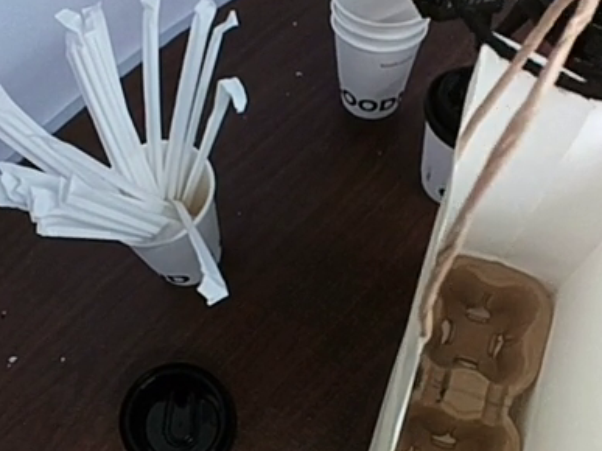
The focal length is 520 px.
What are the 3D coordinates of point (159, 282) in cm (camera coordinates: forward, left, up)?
(45.6, 12.7, -4.9)

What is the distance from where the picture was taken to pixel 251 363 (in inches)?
16.49

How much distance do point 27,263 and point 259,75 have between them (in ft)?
1.03

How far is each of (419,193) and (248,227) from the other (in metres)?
0.16

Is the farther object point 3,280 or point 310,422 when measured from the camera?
point 3,280

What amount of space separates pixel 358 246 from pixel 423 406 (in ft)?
0.52

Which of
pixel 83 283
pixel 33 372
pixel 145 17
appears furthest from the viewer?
pixel 83 283

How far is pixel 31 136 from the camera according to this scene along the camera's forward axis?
0.30 m

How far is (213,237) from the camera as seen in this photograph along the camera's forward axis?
0.42 m

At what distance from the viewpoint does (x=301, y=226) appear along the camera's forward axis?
1.559ft

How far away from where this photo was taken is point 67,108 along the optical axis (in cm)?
57.2

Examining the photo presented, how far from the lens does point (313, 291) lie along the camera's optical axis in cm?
44.6

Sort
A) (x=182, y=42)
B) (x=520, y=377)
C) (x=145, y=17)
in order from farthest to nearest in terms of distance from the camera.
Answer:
1. (x=182, y=42)
2. (x=520, y=377)
3. (x=145, y=17)

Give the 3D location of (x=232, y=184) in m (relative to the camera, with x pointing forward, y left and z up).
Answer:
(0.500, 0.066, 0.039)

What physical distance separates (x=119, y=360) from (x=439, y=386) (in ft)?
0.87

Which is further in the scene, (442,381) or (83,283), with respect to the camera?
(83,283)

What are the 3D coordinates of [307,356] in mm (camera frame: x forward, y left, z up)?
(420, -4, -107)

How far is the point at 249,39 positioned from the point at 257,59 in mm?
38

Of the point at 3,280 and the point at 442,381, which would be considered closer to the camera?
the point at 442,381

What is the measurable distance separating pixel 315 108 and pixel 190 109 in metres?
0.21

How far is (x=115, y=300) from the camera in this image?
0.45 meters

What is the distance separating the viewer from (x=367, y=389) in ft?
1.32

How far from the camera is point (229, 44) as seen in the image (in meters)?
0.59
